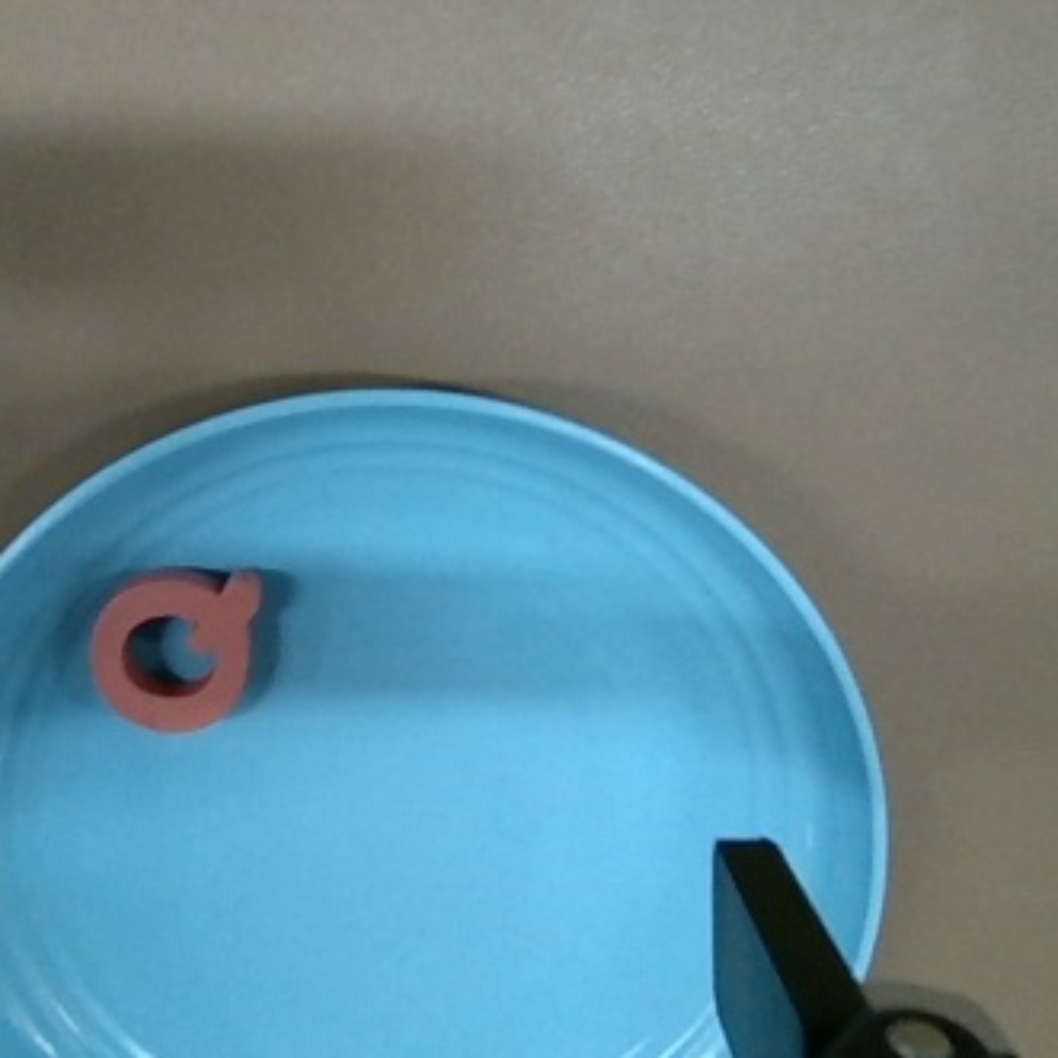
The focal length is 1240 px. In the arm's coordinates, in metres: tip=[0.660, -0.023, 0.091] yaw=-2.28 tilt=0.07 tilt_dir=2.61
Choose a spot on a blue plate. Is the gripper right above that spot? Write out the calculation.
Blue plate: pixel (385, 915)
Going straight down, the gripper lands at: (368, 620)
Gap right in the picture ~ 0.003 m
Gap up in the picture ~ -0.066 m
Picture right, in the arm's axes = (cos(yaw), sin(yaw)) = (cos(-2.28), sin(-2.28)) = (-0.651, -0.759)
Picture up, in the arm's axes = (-sin(yaw), cos(yaw)) = (0.759, -0.651)
Move = gap right * picture right + gap up * picture up = 0.003 * (-0.651, -0.759) + (-0.066) * (0.759, -0.651) = (-0.052, 0.041) m
New position = tip + move = (0.660, -0.023) + (-0.052, 0.041) = (0.608, 0.018) m
Distance to move = sqrt((-0.052)**2 + 0.041**2) = 0.066 m
Lined up (within 0.02 m)? 0.066 >= 0.02, so no
